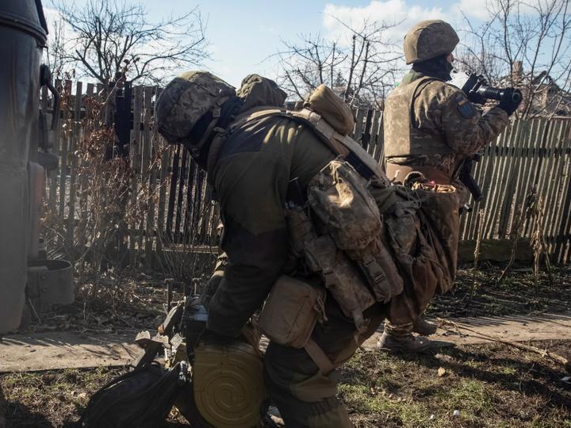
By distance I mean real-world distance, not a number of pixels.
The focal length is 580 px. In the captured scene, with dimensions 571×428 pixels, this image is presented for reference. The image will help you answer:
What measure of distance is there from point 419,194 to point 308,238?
619 millimetres

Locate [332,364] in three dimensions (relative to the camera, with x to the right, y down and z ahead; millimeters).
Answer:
(203, 645, 2492)

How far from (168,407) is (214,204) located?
351 cm

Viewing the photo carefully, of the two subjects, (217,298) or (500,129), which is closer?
(217,298)

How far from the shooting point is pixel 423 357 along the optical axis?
429 centimetres

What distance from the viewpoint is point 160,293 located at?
5.55 metres

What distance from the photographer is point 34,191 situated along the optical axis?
2874 mm

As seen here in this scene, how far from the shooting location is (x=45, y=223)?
17.6 feet

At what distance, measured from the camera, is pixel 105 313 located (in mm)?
4852

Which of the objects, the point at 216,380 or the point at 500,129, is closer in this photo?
the point at 216,380

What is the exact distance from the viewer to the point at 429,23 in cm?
418

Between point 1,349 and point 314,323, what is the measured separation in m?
2.60

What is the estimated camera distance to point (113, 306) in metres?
4.90

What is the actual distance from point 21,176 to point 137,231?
3610mm

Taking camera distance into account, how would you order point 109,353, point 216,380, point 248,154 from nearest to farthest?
point 248,154 < point 216,380 < point 109,353

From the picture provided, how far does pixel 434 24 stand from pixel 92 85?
3.50 metres

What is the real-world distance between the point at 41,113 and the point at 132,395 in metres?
1.56

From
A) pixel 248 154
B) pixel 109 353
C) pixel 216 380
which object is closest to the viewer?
pixel 248 154

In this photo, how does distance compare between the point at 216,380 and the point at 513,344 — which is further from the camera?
the point at 513,344

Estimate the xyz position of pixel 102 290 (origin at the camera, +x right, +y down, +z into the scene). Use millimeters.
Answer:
(-1562, 654, 5002)

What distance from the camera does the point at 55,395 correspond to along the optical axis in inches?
133

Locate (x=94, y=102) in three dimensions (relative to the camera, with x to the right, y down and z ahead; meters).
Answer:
(-1.78, -1.04, 5.46)

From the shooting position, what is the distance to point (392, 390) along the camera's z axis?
3.72 metres
